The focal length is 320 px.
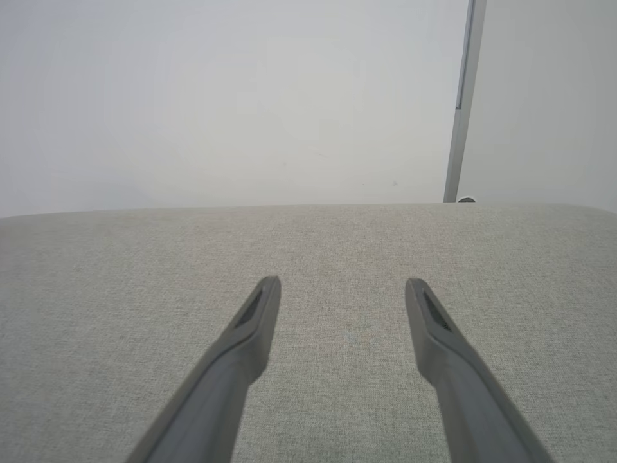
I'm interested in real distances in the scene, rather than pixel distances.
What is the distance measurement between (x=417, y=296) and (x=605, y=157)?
2.365 feet

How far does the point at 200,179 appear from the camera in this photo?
2.262 ft

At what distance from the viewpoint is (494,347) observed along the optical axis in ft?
0.698

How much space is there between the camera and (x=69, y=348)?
258mm

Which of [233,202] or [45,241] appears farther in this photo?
[233,202]

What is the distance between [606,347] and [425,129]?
1.491ft

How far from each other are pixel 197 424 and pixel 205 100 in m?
0.632

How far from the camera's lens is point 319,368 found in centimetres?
21.5

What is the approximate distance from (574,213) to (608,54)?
32.5cm

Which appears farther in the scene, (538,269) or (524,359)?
(538,269)

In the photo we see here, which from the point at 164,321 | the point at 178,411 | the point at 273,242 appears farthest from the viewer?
the point at 273,242

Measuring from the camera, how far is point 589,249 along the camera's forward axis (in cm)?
30.4

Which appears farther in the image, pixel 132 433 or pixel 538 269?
pixel 538 269

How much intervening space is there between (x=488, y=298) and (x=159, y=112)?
25.24 inches

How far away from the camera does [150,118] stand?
637mm

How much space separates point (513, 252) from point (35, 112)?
87.6cm

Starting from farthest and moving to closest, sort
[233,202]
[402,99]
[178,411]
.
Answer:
1. [233,202]
2. [402,99]
3. [178,411]

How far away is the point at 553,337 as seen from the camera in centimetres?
21.4

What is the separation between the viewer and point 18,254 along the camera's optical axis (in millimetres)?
410

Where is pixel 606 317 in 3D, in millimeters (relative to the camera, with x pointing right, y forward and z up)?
(233, 224, -68)

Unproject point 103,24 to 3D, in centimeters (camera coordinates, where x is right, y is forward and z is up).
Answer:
(-35.3, 56.2, 35.5)

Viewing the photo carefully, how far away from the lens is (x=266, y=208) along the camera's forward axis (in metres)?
0.463

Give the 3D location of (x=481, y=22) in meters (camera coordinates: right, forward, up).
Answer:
(0.275, 0.475, 0.334)
